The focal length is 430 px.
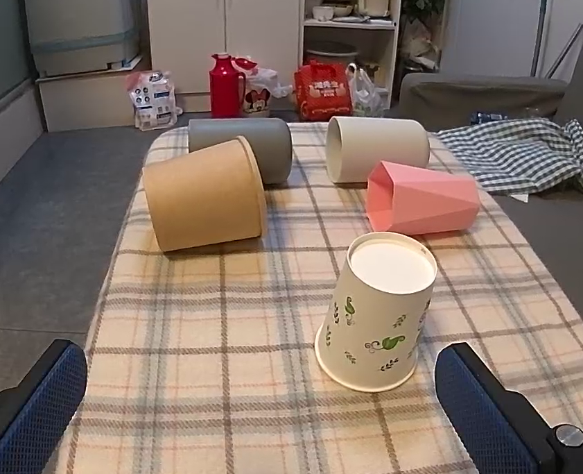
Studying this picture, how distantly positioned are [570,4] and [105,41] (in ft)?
6.192

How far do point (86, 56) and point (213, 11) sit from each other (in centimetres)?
61.7

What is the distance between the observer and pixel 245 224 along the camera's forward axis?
0.337m

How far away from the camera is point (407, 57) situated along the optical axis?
2.176 metres

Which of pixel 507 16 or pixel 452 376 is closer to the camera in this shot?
pixel 452 376

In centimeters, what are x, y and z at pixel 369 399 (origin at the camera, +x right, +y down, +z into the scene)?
(5.1, 10.2, 25.4)

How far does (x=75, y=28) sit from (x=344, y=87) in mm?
1263

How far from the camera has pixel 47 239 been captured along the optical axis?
1.167m

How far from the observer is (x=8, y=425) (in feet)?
0.213

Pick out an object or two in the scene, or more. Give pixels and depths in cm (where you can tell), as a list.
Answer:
- dark grey cup [261, 144]
- pink faceted cup [423, 198]: 35.7 cm
- brown paper cup [204, 202]: 32.0 cm
- light grey cup [376, 150]
- plaid tablecloth [248, 443]: 22.5 cm

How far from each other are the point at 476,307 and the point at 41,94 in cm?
207.5

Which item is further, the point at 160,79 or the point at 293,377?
the point at 160,79

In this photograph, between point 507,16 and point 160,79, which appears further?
point 160,79

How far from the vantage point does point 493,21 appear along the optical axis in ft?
5.145

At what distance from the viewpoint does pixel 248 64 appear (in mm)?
1584

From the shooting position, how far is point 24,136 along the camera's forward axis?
1632 millimetres

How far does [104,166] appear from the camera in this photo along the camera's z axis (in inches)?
61.17

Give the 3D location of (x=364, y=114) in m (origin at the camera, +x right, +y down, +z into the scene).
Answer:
(0.344, -0.562, 1.895)
